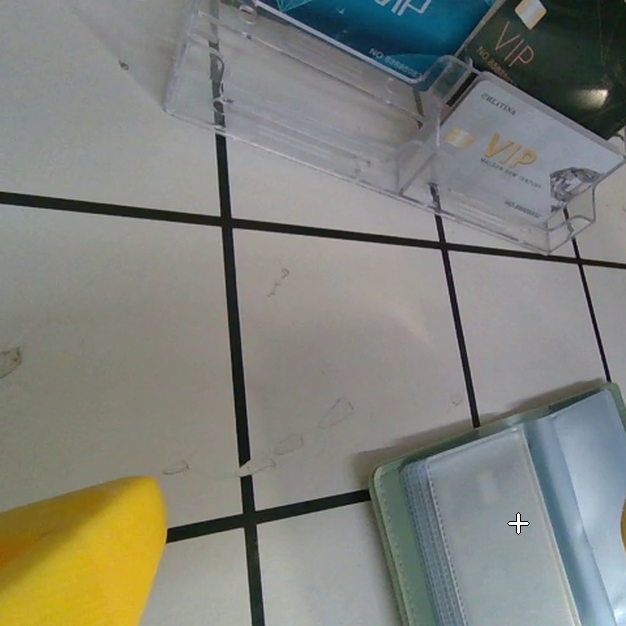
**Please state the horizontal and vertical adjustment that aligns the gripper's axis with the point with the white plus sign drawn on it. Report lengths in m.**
right 0.050, then down 0.089

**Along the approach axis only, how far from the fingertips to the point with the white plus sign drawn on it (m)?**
0.074

